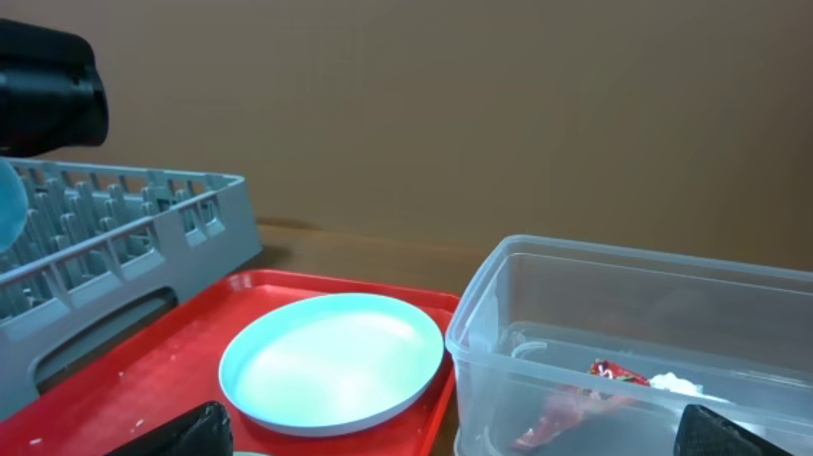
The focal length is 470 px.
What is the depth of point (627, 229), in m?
0.576
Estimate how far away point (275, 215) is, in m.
0.719
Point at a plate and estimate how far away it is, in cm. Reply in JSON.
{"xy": [332, 362], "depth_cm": 40.2}
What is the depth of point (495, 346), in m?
0.396
